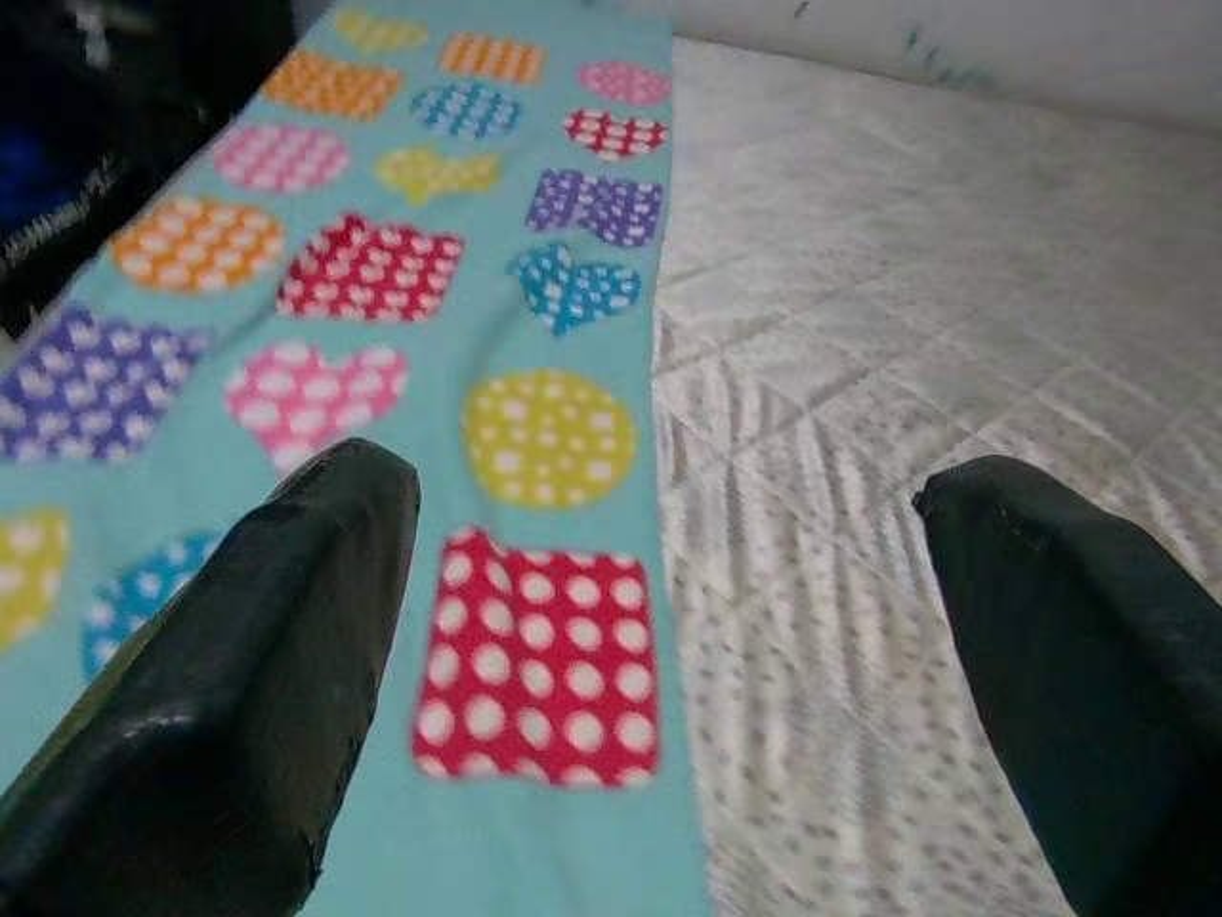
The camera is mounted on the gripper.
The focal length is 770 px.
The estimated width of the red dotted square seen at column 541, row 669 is 12.8 centimetres.
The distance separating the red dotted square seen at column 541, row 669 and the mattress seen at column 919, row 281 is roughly 60.0 centimetres.
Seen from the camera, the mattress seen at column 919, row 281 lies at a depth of 80.8 centimetres.
